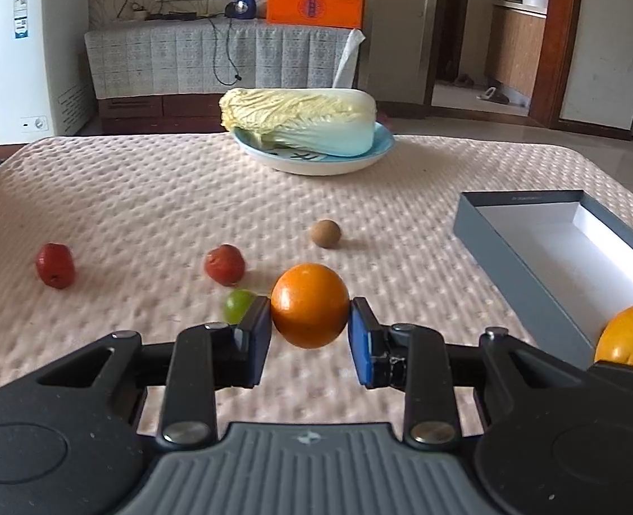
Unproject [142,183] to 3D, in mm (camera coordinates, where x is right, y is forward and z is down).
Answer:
(-194, 433, -79)

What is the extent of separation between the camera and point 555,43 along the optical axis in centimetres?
212.8

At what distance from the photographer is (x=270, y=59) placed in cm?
161.7

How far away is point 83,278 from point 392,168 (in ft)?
1.220

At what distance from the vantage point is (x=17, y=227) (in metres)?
0.341

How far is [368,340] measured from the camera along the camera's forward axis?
0.376ft

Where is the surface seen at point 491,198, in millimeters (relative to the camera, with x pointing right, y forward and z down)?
(171, 383, -55)

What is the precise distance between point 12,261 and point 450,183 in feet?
1.584

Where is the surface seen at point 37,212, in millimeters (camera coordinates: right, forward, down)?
(-291, 366, -39)

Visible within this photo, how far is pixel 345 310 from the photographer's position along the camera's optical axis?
154 millimetres

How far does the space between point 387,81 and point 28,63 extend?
5.851ft

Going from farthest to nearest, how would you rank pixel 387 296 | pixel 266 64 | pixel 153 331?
pixel 266 64 > pixel 387 296 > pixel 153 331

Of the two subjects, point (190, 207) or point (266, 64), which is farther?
point (266, 64)

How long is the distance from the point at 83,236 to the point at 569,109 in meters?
2.927

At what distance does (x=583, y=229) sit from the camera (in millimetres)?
403

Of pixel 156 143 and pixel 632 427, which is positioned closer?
pixel 632 427

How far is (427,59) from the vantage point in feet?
6.722

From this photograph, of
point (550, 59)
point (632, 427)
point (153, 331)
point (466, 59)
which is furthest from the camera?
point (466, 59)

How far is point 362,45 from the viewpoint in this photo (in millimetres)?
1952

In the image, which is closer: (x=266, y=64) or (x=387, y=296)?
(x=387, y=296)

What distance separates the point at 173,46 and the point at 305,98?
1.399m

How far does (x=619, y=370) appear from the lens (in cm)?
11.1

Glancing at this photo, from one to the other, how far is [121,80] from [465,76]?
285.2 centimetres
